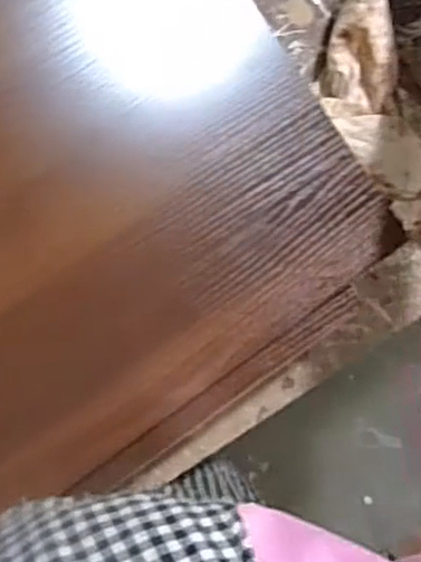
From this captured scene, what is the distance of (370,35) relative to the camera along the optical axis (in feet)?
1.821

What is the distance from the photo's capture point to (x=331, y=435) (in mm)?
1432

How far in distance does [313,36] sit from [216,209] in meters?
0.215

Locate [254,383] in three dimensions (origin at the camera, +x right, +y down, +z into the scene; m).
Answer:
(0.028, 0.068, 0.530)

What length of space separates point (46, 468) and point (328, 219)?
9.82 inches

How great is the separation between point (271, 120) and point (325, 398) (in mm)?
1005

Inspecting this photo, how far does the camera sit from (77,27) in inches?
17.78

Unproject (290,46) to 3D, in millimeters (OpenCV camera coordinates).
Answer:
(67, -198, 602)

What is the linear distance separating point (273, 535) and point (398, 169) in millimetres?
341

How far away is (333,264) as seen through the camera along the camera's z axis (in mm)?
510

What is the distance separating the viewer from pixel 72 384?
48.0 centimetres

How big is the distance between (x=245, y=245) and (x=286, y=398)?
0.523 feet

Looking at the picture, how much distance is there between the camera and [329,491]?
1.432m

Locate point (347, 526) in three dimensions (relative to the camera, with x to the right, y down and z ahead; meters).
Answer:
(0.234, 0.423, 1.411)

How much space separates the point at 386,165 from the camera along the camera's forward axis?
570 mm

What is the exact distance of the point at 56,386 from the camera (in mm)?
479

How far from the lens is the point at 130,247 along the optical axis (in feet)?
1.561

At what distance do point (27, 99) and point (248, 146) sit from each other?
15.2 cm
